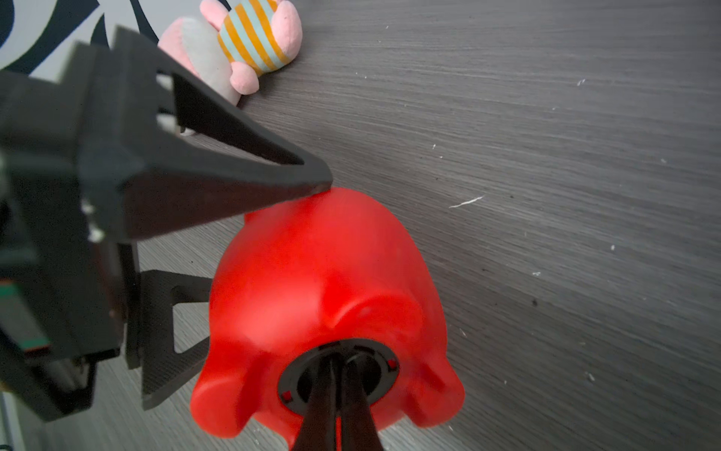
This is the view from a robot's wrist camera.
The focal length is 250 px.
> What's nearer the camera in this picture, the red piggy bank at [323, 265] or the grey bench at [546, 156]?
The red piggy bank
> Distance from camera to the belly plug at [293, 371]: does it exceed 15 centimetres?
No
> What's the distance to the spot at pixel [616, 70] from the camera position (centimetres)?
18.3 centimetres
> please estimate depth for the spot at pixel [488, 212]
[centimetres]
17.7 centimetres
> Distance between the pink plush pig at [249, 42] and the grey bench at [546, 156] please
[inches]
12.3 inches
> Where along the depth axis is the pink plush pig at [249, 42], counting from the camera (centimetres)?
28.5 centimetres
